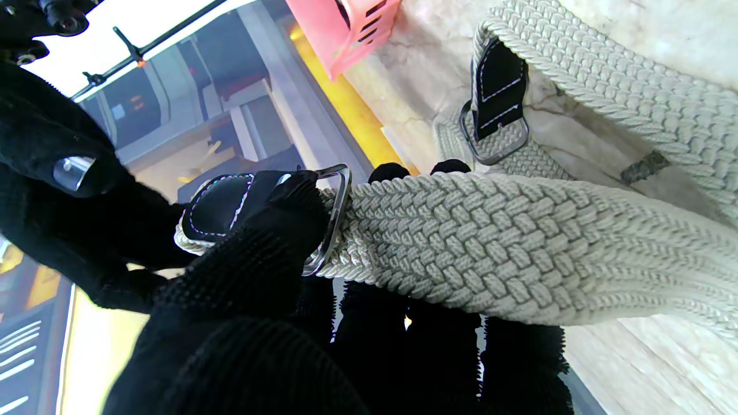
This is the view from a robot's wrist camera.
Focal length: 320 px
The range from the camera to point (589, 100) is 115 mm.
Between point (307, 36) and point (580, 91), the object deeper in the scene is point (307, 36).
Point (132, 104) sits 832 mm from the camera.
